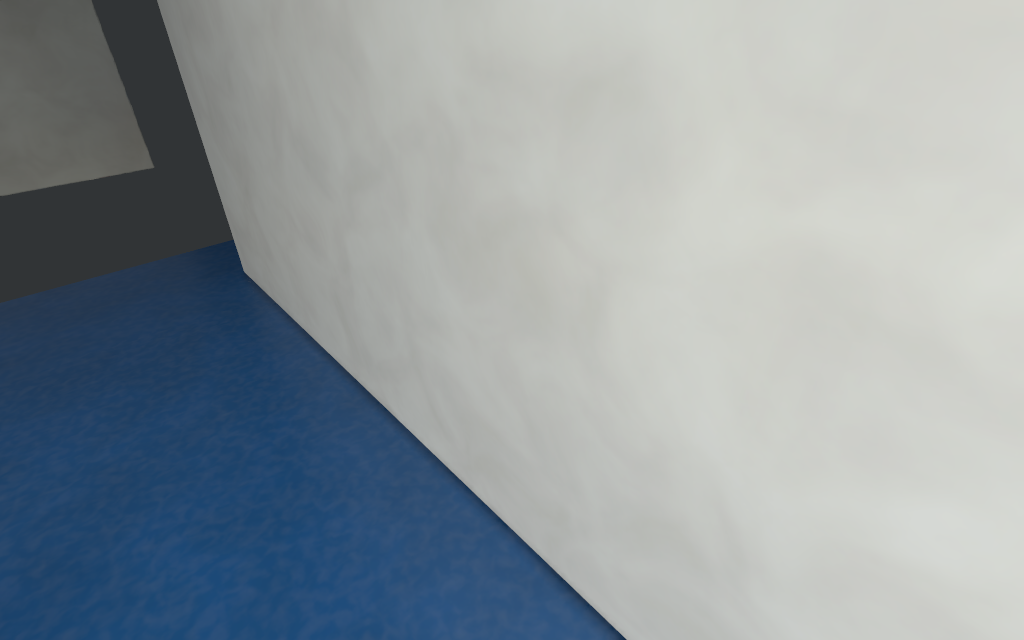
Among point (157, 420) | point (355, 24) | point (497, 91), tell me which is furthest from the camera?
point (157, 420)

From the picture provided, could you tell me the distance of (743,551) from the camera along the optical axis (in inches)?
38.68

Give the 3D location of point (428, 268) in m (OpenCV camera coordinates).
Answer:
(-0.236, -0.145, 1.494)

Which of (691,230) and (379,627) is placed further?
(379,627)

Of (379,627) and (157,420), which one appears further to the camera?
(157,420)

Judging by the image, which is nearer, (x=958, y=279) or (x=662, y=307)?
(x=958, y=279)

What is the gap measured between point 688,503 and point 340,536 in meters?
1.19

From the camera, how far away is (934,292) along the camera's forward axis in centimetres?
60.6

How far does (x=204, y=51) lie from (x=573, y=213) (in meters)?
2.17

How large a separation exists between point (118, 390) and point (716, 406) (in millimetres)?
2593

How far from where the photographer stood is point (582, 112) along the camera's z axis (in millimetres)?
887

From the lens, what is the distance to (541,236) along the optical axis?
1.08 m

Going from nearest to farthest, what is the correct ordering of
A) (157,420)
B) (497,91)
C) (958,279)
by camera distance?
(958,279) < (497,91) < (157,420)

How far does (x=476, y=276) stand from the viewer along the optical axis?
4.336 ft

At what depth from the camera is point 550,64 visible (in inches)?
35.45

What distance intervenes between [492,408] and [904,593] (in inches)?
38.78

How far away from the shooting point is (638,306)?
95.3cm

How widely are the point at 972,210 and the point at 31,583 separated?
2.40 m

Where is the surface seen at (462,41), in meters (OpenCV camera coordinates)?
(-0.098, -0.549, 1.043)

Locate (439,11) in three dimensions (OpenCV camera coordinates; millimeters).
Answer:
(-145, -619, 1061)

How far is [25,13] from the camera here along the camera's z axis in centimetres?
436.3

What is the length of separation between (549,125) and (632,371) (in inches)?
19.12

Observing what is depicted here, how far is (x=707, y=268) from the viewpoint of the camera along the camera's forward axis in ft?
2.68
